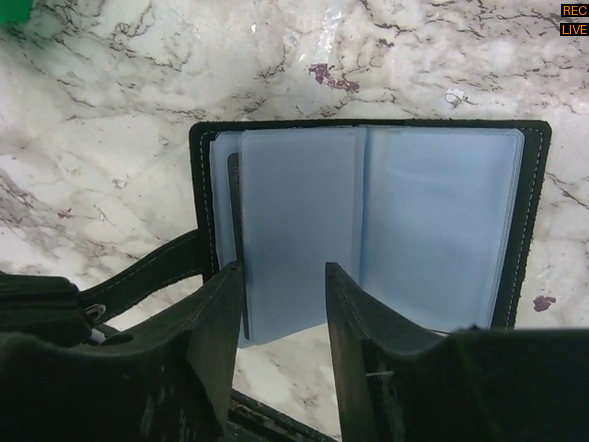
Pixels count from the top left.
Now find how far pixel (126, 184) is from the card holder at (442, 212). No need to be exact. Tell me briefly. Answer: About 184 mm.
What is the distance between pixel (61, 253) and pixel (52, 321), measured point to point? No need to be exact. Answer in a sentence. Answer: They're about 191 mm apart.
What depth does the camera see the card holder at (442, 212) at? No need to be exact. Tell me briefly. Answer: Maybe 164 mm.
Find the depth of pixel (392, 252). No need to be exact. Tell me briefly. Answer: 177 mm, roughly.
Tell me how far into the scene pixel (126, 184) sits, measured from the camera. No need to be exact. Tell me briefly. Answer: 224 mm.
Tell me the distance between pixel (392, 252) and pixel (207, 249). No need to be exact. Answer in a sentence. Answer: My estimate is 89 mm.
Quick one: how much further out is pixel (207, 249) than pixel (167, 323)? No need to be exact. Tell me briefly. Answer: by 64 mm
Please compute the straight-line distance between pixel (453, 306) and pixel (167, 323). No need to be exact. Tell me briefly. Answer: Close to 138 mm.
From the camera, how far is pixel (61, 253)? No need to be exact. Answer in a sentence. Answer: The camera is 261 mm from pixel (61, 253).
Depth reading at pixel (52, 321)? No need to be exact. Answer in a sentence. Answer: It's about 101 mm away.
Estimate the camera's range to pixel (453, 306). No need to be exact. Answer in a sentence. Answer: It's about 173 mm away.
